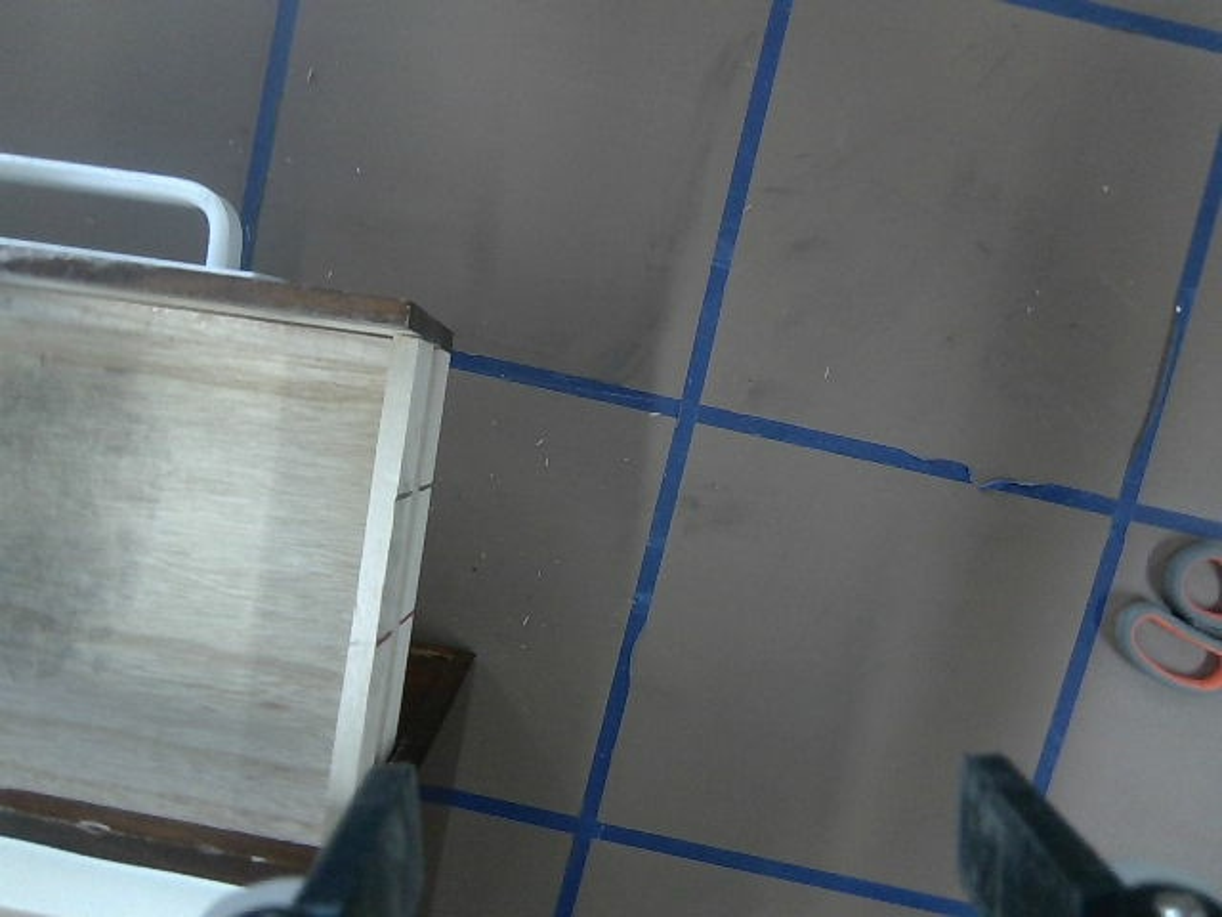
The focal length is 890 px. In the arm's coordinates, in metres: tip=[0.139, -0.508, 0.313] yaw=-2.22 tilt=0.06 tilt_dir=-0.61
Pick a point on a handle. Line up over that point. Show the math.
Handle: at (1138, 616)
Going straight down, the gripper lands at: (644, 539)
Gap right in the picture ≈ 0.262 m
Gap up in the picture ≈ -0.045 m
Picture right, in the arm's axes = (cos(yaw), sin(yaw)) = (cos(-2.22), sin(-2.22)) = (-0.605, -0.797)
Picture up, in the arm's axes = (-sin(yaw), cos(yaw)) = (0.797, -0.605)
Move = gap right * picture right + gap up * picture up = 0.262 * (-0.605, -0.797) + (-0.045) * (0.797, -0.605) = (-0.194, -0.182) m
New position = tip + move = (0.139, -0.508) + (-0.194, -0.182) = (-0.055, -0.690) m
Distance to move = sqrt((-0.194)^2 + (-0.182)^2) = 0.266 m
Lined up to begin with (within 0.02 m)? 0.266 >= 0.02, so no
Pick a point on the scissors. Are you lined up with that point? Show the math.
Scissors: at (1194, 625)
Going straight down, the gripper lands at: (644, 539)
Gap right in the picture ≈ 0.294 m
Gap up in the picture ≈ -0.052 m
Picture right, in the arm's axes = (cos(yaw), sin(yaw)) = (cos(-2.22), sin(-2.22)) = (-0.605, -0.797)
Picture up, in the arm's axes = (-sin(yaw), cos(yaw)) = (0.797, -0.605)
Move = gap right * picture right + gap up * picture up = 0.294 * (-0.605, -0.797) + (-0.052) * (0.797, -0.605) = (-0.219, -0.203) m
New position = tip + move = (0.139, -0.508) + (-0.219, -0.203) = (-0.080, -0.711) m
Distance to move = sqrt((-0.219)^2 + (-0.203)^2) = 0.299 m
Lined up (within 0.02 m)? 0.299 >= 0.02, so no
